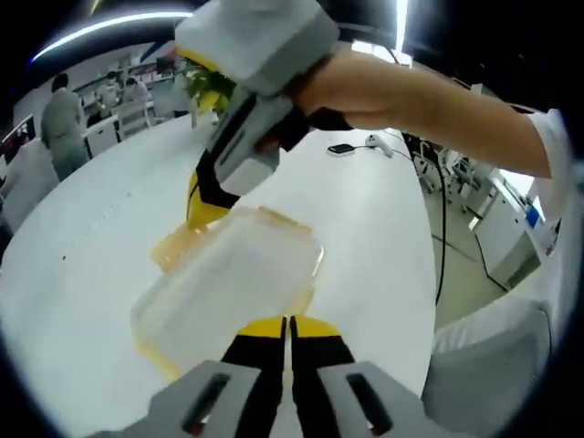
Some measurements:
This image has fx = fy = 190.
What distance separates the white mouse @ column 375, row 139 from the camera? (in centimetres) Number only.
65
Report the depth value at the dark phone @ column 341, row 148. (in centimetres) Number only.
55
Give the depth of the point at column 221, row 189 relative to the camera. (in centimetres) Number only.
12
